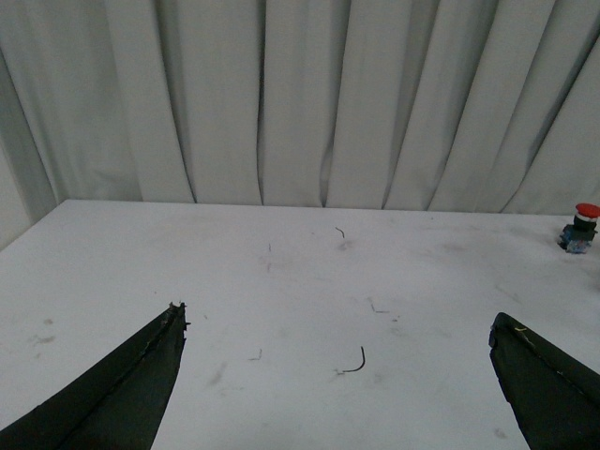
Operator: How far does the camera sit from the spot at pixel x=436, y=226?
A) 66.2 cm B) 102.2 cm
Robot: A
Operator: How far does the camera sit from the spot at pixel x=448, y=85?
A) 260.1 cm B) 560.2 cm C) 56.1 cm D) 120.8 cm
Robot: C
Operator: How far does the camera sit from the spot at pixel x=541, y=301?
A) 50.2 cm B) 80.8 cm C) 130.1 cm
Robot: A
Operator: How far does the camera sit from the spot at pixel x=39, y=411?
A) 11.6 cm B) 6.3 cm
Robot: B
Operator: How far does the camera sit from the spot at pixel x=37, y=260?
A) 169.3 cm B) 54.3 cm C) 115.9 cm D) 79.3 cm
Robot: B
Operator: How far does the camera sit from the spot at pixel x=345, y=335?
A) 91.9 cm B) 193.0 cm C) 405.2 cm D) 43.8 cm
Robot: D
